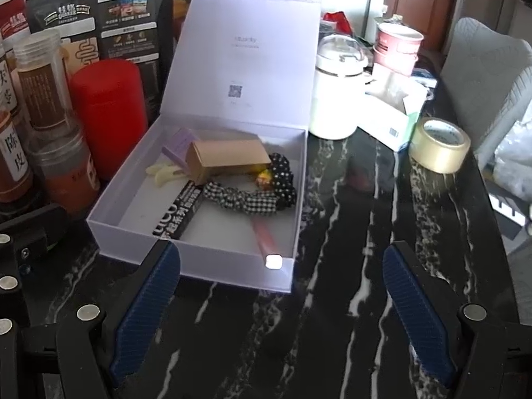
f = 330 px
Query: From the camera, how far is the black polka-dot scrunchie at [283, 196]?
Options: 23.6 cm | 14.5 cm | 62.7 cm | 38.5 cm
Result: 38.5 cm
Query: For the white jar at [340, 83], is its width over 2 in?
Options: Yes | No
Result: Yes
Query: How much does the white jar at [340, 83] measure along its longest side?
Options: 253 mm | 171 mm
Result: 171 mm
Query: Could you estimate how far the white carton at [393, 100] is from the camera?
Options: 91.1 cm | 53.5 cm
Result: 53.5 cm
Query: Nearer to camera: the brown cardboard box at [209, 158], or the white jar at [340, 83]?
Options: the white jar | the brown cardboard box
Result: the brown cardboard box
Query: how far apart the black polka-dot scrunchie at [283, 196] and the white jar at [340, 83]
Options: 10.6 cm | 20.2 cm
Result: 20.2 cm
